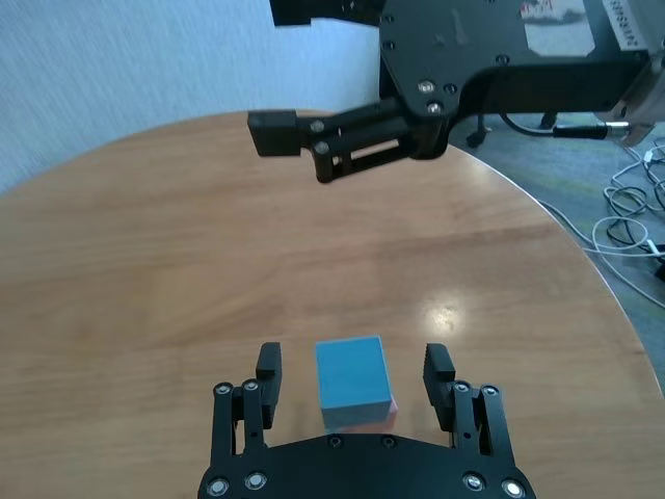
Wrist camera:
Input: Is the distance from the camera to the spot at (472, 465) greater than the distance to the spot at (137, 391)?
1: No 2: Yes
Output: 1
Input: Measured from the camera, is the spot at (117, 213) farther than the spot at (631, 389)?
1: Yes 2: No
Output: 1
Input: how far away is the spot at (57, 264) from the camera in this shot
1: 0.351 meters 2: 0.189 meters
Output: 1
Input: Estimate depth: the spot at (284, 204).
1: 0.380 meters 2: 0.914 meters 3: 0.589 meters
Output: 1
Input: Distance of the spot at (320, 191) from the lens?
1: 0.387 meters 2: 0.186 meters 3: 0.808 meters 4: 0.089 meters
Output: 1
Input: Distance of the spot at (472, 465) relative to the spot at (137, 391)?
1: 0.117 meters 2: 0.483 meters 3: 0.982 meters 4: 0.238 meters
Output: 4
